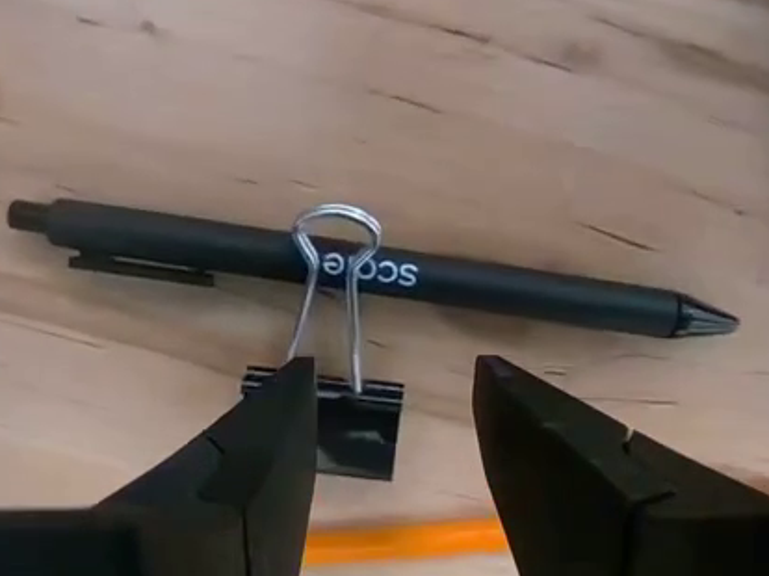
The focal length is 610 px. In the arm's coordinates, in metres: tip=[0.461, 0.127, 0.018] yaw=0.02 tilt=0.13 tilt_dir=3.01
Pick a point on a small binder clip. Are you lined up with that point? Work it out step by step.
Small binder clip: pixel (359, 409)
Going straight down, the gripper lands at: (409, 335)
Error right in the image: about -0.009 m
Error up in the image: about -0.013 m
Image right, in the arm's axes = (cos(yaw), sin(yaw)) = (cos(0.02), sin(0.02)) = (1.000, 0.020)
Image up, in the arm's axes = (-sin(yaw), cos(yaw)) = (-0.020, 1.000)
Move = error right * image right + error up * image up = -0.009 * (1.000, 0.020) + (-0.013) * (-0.020, 1.000) = (-0.009, -0.013) m
Target = tip + move = (0.461, 0.127) + (-0.009, -0.013) = (0.452, 0.114) m
Distance to move = sqrt((-0.009)^2 + (-0.013)^2) = 0.016 m
Lined up (within 0.02 m)? 0.016 < 0.02, so yes
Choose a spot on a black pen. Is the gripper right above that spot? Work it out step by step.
Black pen: pixel (143, 244)
Going straight down, the gripper lands at: (409, 335)
Error right in the image: about -0.052 m
Error up in the image: about 0.021 m
Image right, in the arm's axes = (cos(yaw), sin(yaw)) = (cos(0.02), sin(0.02)) = (1.000, 0.020)
Image up, in the arm's axes = (-sin(yaw), cos(yaw)) = (-0.020, 1.000)
Move = error right * image right + error up * image up = -0.052 * (1.000, 0.020) + 0.021 * (-0.020, 1.000) = (-0.052, 0.020) m
Target = tip + move = (0.461, 0.127) + (-0.052, 0.020) = (0.409, 0.147) m
Distance to move = sqrt((-0.052)^2 + 0.020^2) = 0.056 m
Lined up (within 0.02 m)? 0.056 >= 0.02, so no
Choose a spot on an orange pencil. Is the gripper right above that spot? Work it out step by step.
Orange pencil: pixel (474, 536)
Going straight down, the gripper lands at: (409, 335)
Error right in the image: about 0.017 m
Error up in the image: about -0.048 m
Image right, in the arm's axes = (cos(yaw), sin(yaw)) = (cos(0.02), sin(0.02)) = (1.000, 0.020)
Image up, in the arm's axes = (-sin(yaw), cos(yaw)) = (-0.020, 1.000)
Move = error right * image right + error up * image up = 0.017 * (1.000, 0.020) + (-0.048) * (-0.020, 1.000) = (0.018, -0.048) m
Target = tip + move = (0.461, 0.127) + (0.018, -0.048) = (0.479, 0.079) m
Distance to move = sqrt(0.018^2 + (-0.048)^2) = 0.051 m
Lined up (within 0.02 m)? 0.051 >= 0.02, so no
